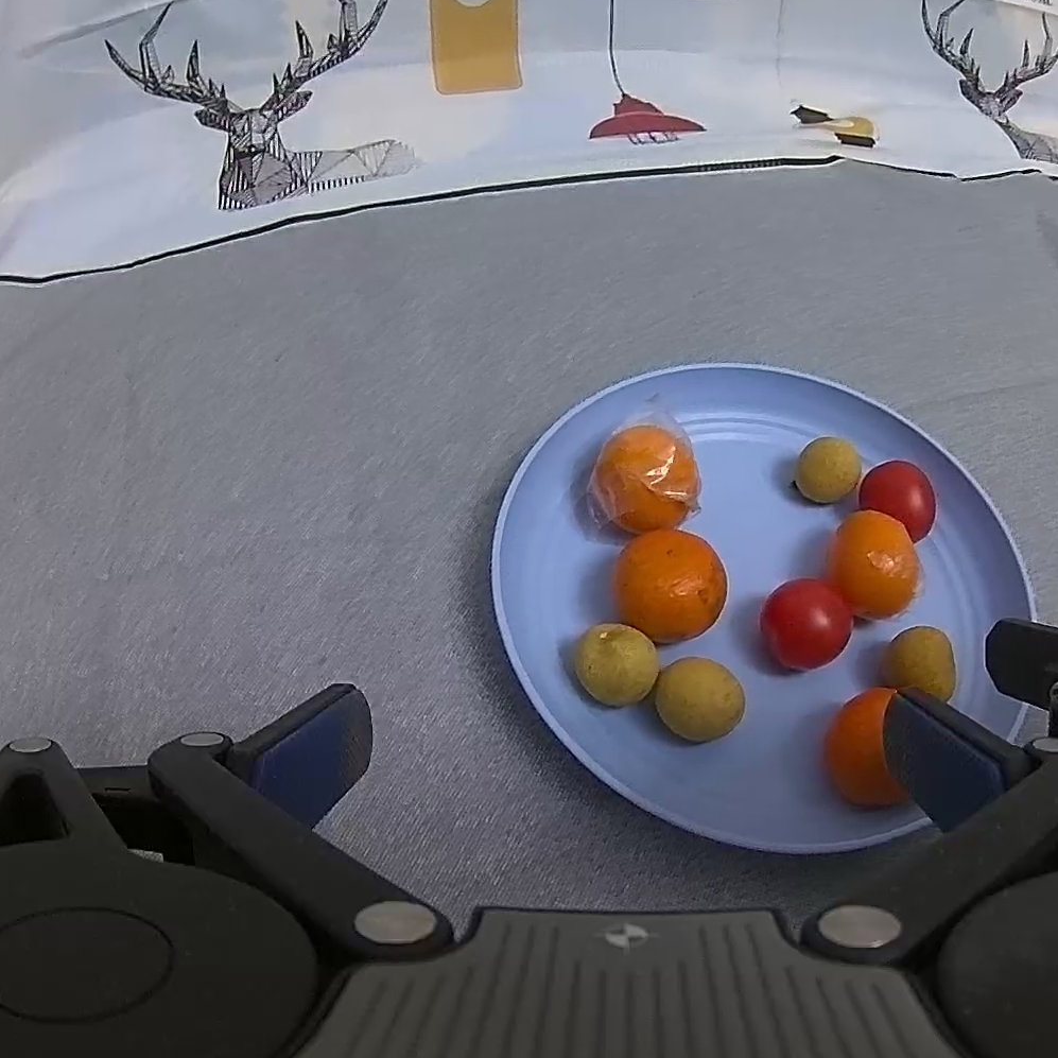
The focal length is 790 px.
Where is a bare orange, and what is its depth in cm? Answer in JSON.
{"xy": [670, 584], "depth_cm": 25.3}
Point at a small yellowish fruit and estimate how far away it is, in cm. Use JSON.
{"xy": [829, 469], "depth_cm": 30.6}
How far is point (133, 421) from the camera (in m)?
0.295
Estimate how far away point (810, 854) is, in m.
0.231
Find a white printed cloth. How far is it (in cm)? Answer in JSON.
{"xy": [548, 58], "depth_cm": 49.5}
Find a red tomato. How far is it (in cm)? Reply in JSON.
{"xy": [804, 623], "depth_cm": 25.7}
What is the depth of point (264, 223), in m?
0.384
